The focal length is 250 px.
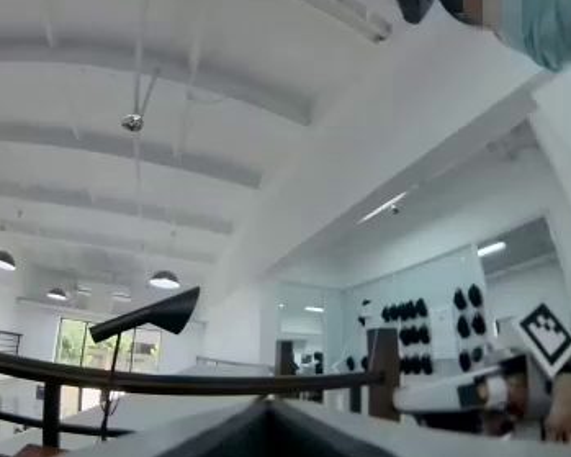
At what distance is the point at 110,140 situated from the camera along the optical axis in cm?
367.3

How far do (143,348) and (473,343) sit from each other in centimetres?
839.9

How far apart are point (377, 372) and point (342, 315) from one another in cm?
388.9

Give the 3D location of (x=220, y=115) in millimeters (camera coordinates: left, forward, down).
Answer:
(926, 3519, -1692)

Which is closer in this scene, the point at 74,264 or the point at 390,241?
the point at 390,241

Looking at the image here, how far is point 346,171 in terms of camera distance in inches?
108.58

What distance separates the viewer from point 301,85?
10.436 ft

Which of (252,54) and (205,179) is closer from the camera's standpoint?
(252,54)

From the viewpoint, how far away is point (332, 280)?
212.21 inches

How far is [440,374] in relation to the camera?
10.153 ft

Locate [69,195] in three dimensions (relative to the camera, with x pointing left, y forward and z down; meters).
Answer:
(4.679, 4.355, -0.940)

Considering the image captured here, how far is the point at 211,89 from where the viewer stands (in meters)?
2.96

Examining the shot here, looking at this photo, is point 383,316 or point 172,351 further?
point 172,351

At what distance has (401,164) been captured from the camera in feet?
6.95

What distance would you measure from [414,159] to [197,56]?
2.60 metres

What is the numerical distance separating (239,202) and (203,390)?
14.796ft

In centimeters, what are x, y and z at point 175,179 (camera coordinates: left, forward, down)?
(207.0, 451.2, -99.9)

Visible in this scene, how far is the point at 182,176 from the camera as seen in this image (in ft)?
14.66

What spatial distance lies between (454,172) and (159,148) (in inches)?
186.15

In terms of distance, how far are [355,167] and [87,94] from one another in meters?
3.76

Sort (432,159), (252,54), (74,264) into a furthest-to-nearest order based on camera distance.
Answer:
1. (74,264)
2. (252,54)
3. (432,159)

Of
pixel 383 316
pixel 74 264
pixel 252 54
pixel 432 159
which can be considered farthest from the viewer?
pixel 74 264

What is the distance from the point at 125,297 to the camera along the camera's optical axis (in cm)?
666.7
